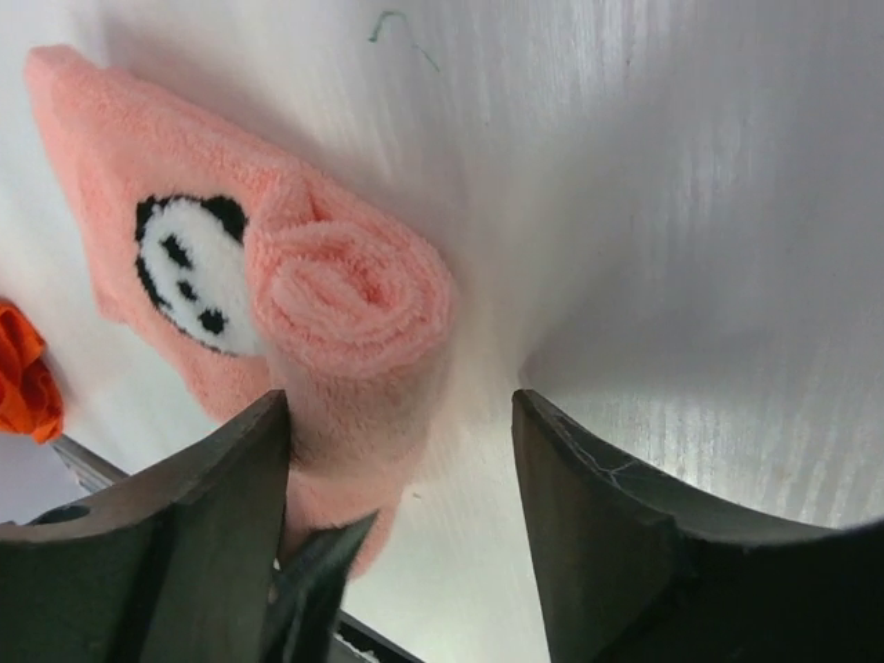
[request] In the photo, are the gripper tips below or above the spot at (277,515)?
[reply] above
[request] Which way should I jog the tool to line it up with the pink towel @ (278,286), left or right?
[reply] left
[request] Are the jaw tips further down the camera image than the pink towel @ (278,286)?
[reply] yes
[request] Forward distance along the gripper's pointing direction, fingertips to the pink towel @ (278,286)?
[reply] 0.9 cm
